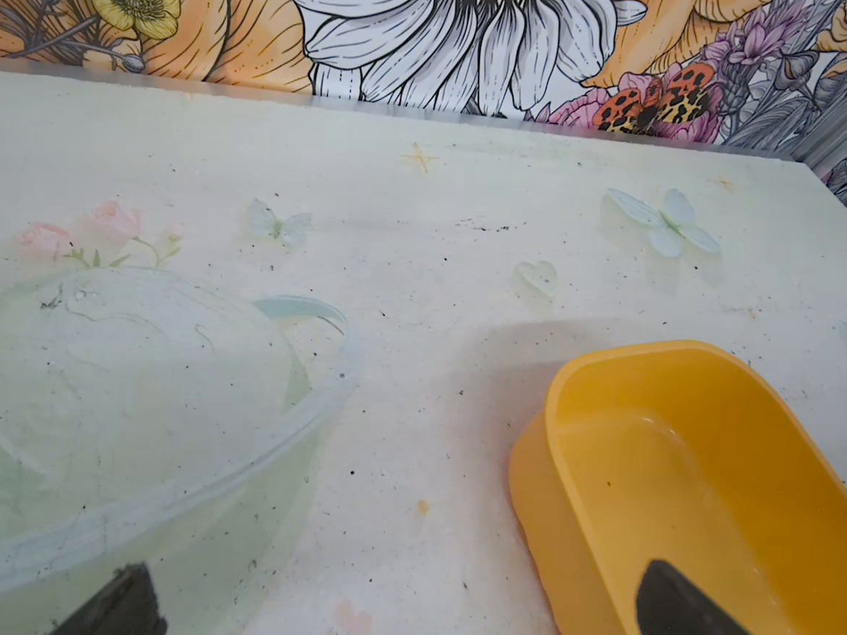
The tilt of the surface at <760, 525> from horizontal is 82 degrees.
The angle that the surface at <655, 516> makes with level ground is 1 degree.
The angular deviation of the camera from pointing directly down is 41 degrees.
